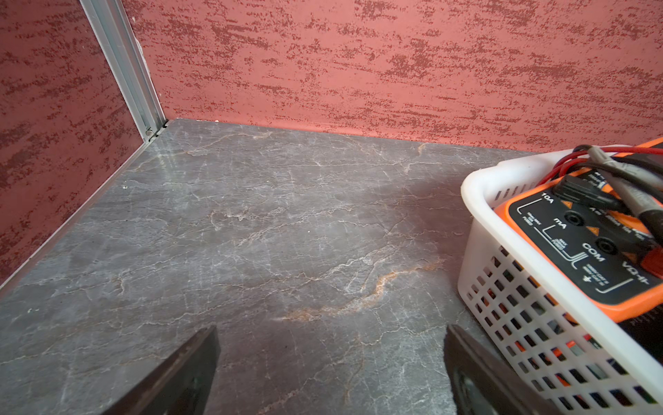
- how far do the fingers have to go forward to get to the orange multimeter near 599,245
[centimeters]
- 4.5 centimeters from the fingertips.
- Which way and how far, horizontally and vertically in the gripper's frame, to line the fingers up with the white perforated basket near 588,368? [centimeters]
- To center the white perforated basket near 588,368 on the tool axis, the gripper moves 13.0 centimeters to the right and 3.3 centimeters down.
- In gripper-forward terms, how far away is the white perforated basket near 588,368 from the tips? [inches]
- Approximately 0.3 inches.
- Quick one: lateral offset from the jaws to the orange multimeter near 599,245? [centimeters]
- For the orange multimeter near 599,245: 15.2 centimeters to the right.
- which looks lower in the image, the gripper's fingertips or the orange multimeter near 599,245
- The gripper's fingertips are lower in the image.
